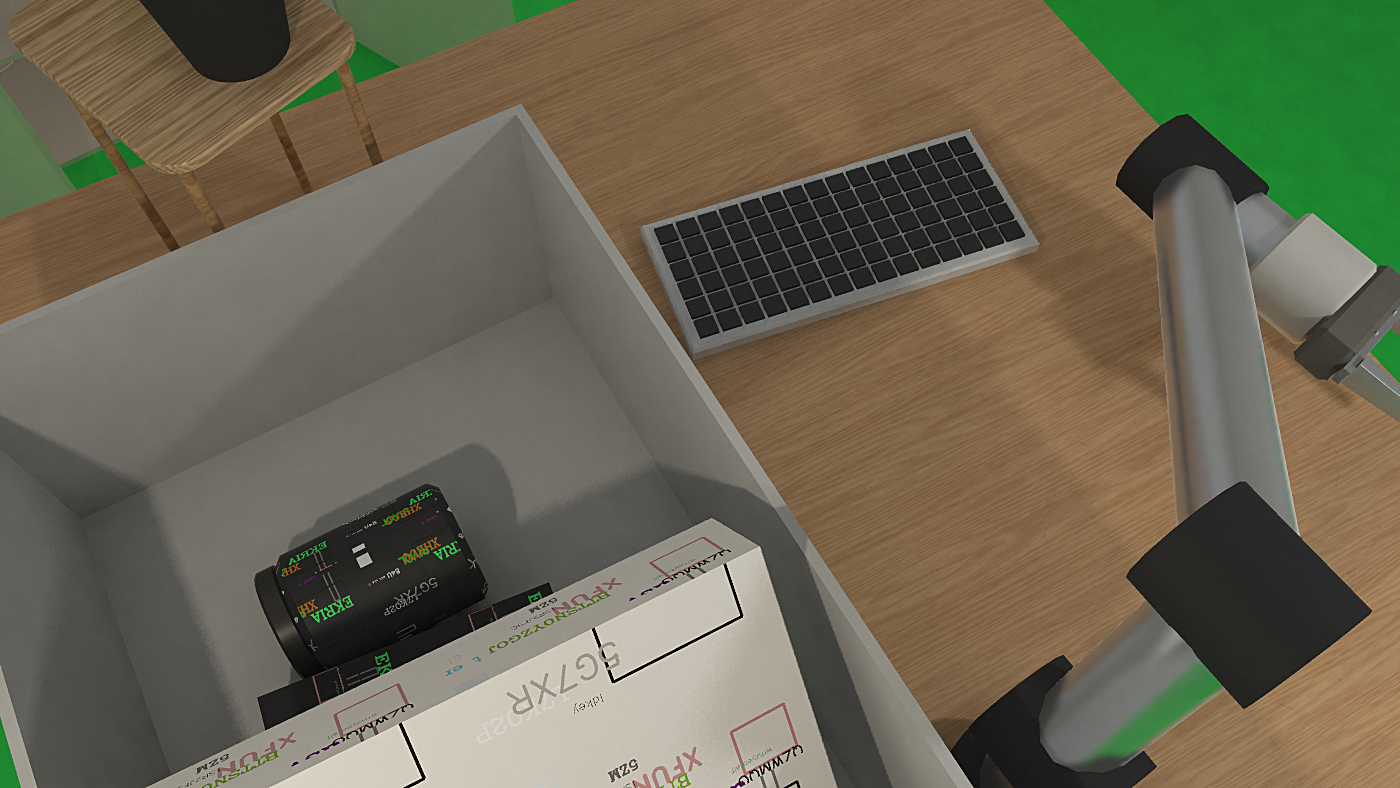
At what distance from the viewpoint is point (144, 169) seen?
105.9 cm

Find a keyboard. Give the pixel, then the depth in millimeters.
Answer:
[834, 242], 996 millimeters

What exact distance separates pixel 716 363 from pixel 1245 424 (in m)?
0.44

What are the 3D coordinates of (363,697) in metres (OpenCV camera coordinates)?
(-0.161, 0.145, 0.585)

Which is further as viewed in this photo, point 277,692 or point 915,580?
point 915,580

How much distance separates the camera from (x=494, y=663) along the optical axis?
0.58m

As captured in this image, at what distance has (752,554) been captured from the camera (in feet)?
2.00

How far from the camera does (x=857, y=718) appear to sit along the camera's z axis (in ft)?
2.33

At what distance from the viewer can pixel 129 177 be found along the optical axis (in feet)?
2.92

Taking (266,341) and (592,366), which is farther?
(592,366)

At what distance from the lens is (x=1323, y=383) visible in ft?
3.11

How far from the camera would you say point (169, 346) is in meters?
0.80

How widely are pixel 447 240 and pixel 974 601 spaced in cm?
45.1

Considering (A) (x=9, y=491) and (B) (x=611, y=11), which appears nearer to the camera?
(A) (x=9, y=491)

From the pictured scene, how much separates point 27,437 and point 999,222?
73.5cm

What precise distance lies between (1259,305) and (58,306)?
2.544ft

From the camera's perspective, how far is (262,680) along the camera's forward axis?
0.84 metres

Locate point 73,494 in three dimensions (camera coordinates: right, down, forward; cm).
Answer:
(-44.5, 7.1, 87.1)
